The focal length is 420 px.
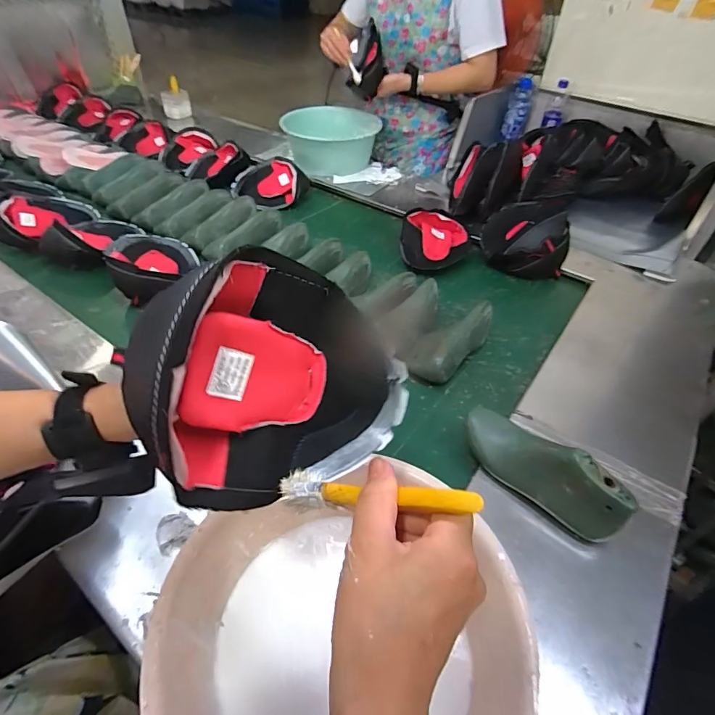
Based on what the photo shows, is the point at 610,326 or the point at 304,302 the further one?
the point at 610,326

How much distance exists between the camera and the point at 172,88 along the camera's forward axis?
1.708m

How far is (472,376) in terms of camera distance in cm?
77.6

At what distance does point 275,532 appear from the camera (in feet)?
1.555

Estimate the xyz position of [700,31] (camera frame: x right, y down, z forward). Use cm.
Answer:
(93.8, -89.2, 116.1)

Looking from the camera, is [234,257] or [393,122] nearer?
[234,257]

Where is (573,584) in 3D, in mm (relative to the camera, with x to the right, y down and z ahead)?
(260, 273, 509)

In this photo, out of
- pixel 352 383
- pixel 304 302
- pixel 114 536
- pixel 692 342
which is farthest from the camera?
pixel 692 342

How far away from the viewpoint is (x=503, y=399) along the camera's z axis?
73.5 centimetres

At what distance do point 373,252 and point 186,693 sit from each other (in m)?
0.912

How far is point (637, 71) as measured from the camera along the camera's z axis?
50.13 inches

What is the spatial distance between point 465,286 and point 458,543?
0.846 m

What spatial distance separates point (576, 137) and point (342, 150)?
2.203 ft

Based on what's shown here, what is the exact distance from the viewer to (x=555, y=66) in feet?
4.564

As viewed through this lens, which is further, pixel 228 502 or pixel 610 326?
pixel 610 326

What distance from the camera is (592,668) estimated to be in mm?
440

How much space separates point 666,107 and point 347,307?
4.928ft

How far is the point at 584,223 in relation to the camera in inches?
45.85

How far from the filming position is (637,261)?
3.356 ft

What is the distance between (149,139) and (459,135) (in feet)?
3.584

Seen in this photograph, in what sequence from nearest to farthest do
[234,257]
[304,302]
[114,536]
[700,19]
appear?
[234,257] < [304,302] < [114,536] < [700,19]

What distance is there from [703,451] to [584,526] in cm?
54.2

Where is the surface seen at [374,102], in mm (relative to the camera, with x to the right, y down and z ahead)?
(58, -869, 1445)
